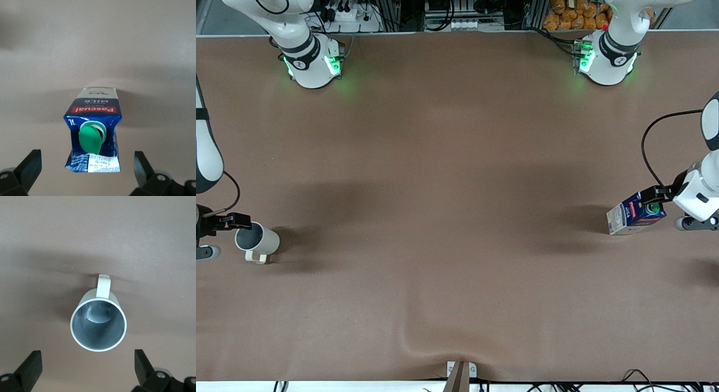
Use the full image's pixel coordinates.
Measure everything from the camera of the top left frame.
Is the spot at pixel [152, 109] farther from the camera than the milk located at [93, 122], or is it the other way around? -> Farther: the spot at pixel [152, 109]
How far away from the viewer does the spot at pixel [33, 38] sit? -> Depth: 351 millimetres.
What depth does the camera see the spot at pixel [171, 165] at? -> Depth: 411 millimetres.
what is distance of the spot at pixel [165, 172] to the camera -> Roughly 416 millimetres.
Between the spot at pixel [184, 60] and the spot at pixel [33, 165], which is at greater depth? -> I'd go with the spot at pixel [184, 60].
